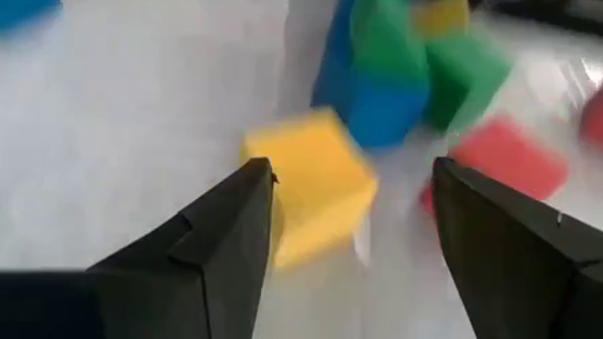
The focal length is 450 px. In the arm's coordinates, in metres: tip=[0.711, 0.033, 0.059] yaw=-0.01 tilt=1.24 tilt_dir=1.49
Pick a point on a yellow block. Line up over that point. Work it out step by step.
Yellow block: at (312, 183)
Going straight down, the gripper lands at: (325, 236)
Offset right in the picture ≈ -0.006 m
Offset up in the picture ≈ 0.010 m
Picture right, in the arm's axes = (cos(yaw), sin(yaw)) = (cos(-0.01), sin(-0.01)) = (1.000, -0.010)
Picture up, in the arm's axes = (-sin(yaw), cos(yaw)) = (0.010, 1.000)
Move = offset right × picture right + offset up × picture up = -0.006 × (1.000, -0.010) + 0.010 × (0.010, 1.000) = (-0.006, 0.010) m
Target = tip + move = (0.711, 0.033) + (-0.006, 0.010) = (0.705, 0.043) m
Distance to move = √((-0.006)² + 0.010²) = 0.012 m
Lined up already (within 0.02 m)? 0.012 < 0.02, so yes
